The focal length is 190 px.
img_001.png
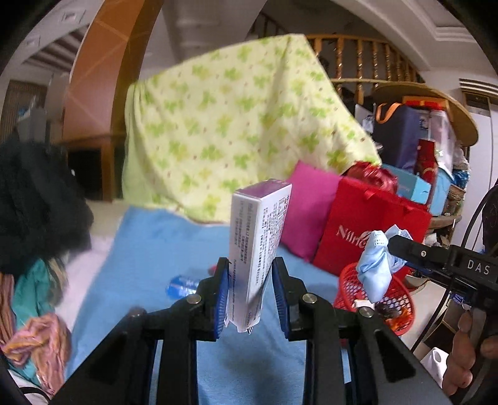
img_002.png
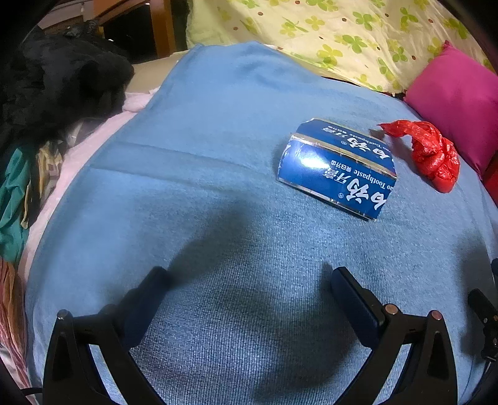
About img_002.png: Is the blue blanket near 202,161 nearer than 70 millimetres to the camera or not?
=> No
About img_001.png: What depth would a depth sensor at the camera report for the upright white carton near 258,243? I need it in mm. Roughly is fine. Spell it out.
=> One hundred one millimetres
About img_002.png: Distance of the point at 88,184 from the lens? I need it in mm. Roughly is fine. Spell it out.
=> One hundred sixty-six millimetres
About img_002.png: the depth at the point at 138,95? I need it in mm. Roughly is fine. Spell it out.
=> Three hundred fifty millimetres
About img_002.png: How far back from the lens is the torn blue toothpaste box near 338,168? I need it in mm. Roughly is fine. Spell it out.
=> One hundred thirty millimetres
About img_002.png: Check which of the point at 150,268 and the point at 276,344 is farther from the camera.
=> The point at 150,268
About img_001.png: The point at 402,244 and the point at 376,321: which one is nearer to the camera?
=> The point at 376,321
